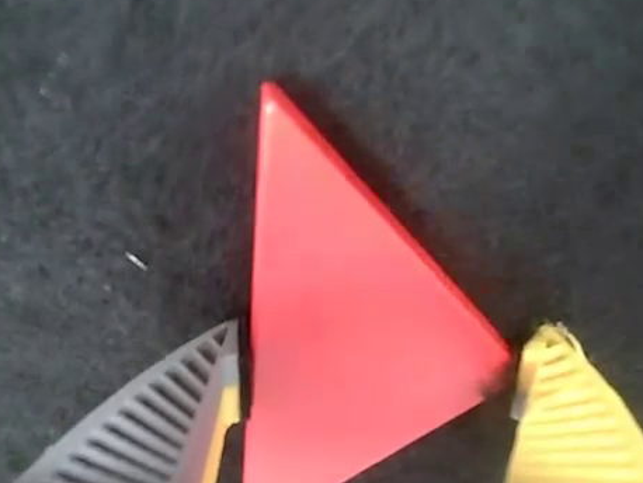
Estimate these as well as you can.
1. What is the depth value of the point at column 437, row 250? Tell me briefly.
The range from the camera to the point at column 437, row 250 is 10 centimetres.
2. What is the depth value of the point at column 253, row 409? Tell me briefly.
The range from the camera to the point at column 253, row 409 is 12 centimetres.
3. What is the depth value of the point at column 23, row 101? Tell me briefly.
The range from the camera to the point at column 23, row 101 is 9 centimetres.
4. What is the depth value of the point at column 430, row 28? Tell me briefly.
The range from the camera to the point at column 430, row 28 is 9 centimetres.
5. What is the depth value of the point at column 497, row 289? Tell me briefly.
The range from the camera to the point at column 497, row 289 is 11 centimetres.
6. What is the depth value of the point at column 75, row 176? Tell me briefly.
The range from the camera to the point at column 75, row 176 is 9 centimetres.
